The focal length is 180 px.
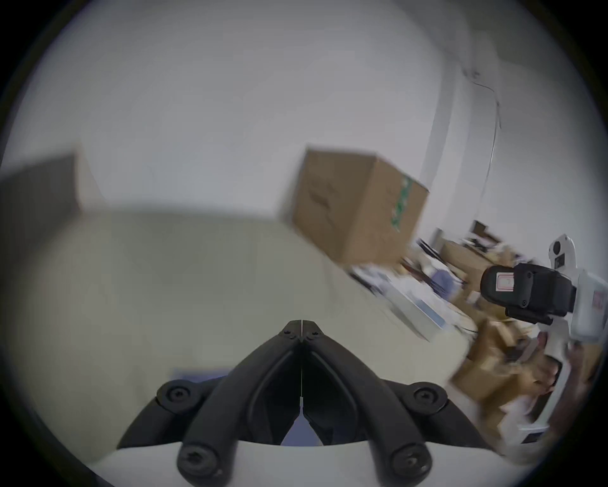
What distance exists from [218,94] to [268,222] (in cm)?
87.1

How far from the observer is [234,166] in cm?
93.7

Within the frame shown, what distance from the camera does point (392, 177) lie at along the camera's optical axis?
2.102ft

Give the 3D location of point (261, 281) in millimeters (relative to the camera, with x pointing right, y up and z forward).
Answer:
(-143, -123, 574)

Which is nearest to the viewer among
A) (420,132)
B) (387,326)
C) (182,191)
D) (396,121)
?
(387,326)

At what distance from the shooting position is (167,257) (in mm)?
526

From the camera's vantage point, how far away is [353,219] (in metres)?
0.797

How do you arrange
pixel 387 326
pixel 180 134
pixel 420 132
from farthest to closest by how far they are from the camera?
pixel 420 132
pixel 180 134
pixel 387 326

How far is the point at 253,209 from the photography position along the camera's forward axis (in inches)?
43.26

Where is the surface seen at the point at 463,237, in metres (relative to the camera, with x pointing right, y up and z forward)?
(2.391, 0.094, 2.007)

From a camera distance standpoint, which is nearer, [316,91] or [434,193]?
[316,91]

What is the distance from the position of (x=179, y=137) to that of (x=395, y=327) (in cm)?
133.3

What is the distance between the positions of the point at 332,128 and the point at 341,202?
1.935 ft

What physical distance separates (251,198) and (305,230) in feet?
1.349

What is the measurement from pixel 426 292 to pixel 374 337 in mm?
363

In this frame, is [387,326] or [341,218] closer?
[387,326]

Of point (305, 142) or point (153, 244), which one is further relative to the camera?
point (305, 142)

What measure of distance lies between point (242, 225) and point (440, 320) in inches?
41.56

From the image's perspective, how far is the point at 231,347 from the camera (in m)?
0.329

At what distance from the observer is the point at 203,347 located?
302 mm

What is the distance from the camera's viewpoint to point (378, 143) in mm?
1223

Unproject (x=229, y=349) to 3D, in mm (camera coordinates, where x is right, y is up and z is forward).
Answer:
(-161, -226, 321)

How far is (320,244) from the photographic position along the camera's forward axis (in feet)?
3.376
